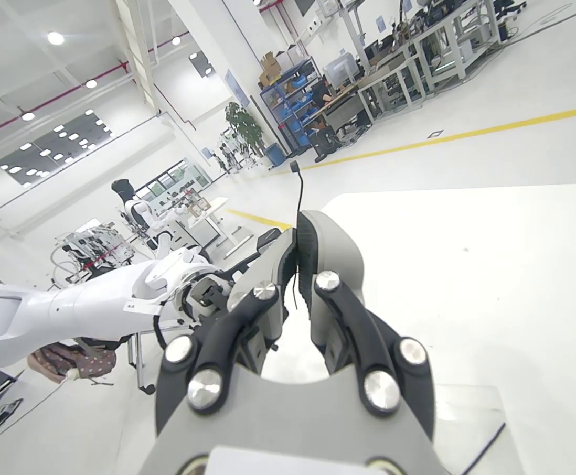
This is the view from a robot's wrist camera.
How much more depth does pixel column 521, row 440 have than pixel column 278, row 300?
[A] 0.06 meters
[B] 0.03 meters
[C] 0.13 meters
C
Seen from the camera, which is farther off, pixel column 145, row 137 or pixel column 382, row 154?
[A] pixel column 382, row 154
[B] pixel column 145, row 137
B
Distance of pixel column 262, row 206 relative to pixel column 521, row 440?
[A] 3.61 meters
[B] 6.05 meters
A
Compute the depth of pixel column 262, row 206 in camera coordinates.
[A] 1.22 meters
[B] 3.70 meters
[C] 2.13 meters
B
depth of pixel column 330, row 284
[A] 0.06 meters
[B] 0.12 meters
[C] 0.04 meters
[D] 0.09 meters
D
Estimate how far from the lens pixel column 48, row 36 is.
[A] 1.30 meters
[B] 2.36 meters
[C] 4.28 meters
C
